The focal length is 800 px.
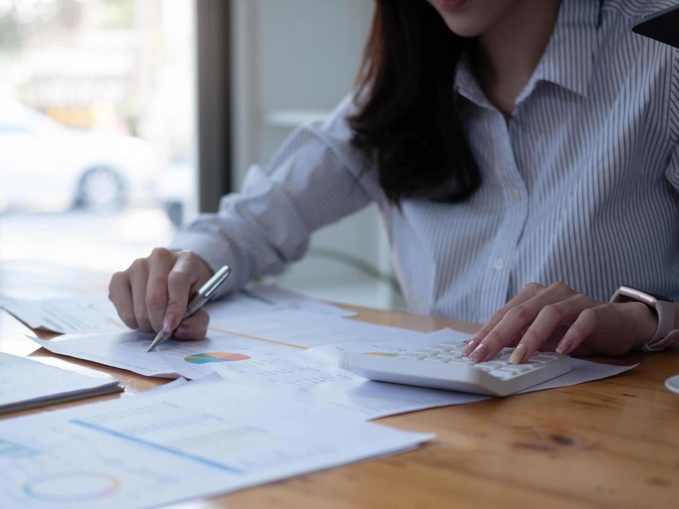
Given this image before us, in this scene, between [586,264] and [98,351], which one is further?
[586,264]

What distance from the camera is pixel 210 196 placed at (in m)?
3.00

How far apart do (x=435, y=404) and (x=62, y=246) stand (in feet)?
9.99

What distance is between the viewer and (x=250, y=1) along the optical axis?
9.53 feet

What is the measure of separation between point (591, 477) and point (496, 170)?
77 centimetres

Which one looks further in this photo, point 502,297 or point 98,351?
point 502,297

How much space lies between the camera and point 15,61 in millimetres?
2615

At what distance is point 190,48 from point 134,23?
298 mm

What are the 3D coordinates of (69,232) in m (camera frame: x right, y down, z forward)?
(-1.19, -0.10, 3.50)

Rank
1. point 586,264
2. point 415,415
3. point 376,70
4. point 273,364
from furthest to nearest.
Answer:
1. point 376,70
2. point 586,264
3. point 273,364
4. point 415,415

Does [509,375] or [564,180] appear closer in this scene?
[509,375]

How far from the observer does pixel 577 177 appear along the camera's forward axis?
1.16 metres

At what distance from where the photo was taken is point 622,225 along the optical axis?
1.14m

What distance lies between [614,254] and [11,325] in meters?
0.81

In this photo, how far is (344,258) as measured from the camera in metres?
2.75

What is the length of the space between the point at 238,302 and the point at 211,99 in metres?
1.89

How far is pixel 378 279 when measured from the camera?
2776mm

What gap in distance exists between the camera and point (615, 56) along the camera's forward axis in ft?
3.82

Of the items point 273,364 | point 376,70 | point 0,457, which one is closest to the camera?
point 0,457

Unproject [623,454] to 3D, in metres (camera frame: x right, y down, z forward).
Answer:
(0.20, 0.14, 0.56)

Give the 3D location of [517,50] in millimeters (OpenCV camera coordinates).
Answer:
(283, -325, 1296)

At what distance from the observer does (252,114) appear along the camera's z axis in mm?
2964

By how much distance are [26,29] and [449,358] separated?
2.39 meters
